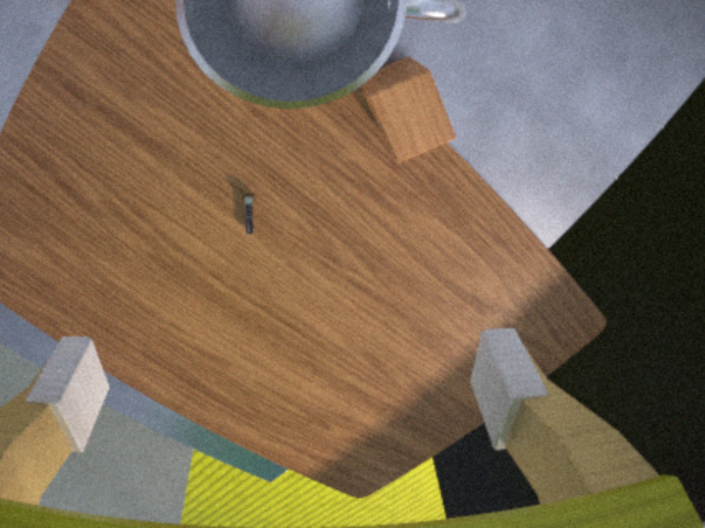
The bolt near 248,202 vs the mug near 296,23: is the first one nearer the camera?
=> no
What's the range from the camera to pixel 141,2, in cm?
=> 23.7 cm
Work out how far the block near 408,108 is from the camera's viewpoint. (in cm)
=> 23.5 cm
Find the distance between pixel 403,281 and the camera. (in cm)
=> 35.5 cm
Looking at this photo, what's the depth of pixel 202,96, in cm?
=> 27.2 cm
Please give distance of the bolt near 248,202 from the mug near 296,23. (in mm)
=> 115 mm
